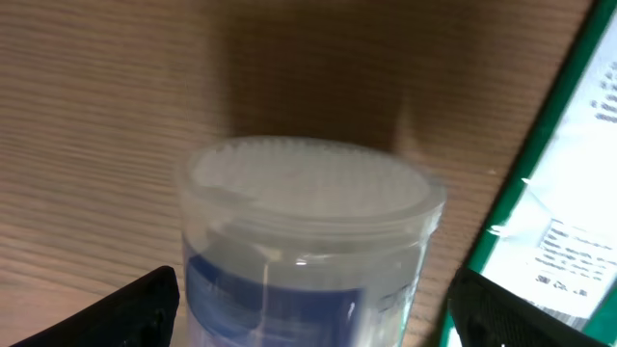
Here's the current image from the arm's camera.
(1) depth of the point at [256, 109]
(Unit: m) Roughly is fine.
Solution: 0.14
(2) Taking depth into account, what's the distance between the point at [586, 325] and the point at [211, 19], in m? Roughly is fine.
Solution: 0.21
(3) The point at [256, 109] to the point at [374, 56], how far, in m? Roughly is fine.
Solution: 0.05
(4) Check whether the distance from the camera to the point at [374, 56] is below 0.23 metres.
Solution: Yes.
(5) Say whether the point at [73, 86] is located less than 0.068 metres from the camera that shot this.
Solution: No.
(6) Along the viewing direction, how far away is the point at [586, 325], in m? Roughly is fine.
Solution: 0.14
